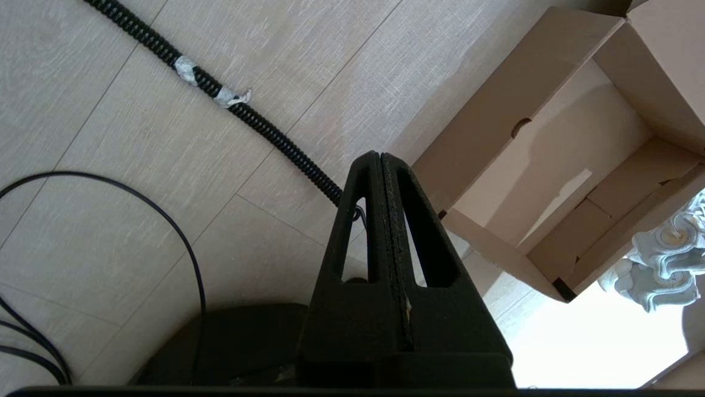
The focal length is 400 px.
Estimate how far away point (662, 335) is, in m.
0.993
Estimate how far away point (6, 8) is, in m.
0.423
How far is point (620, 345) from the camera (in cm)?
98.0
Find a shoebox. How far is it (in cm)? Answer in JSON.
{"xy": [586, 142], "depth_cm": 64.3}
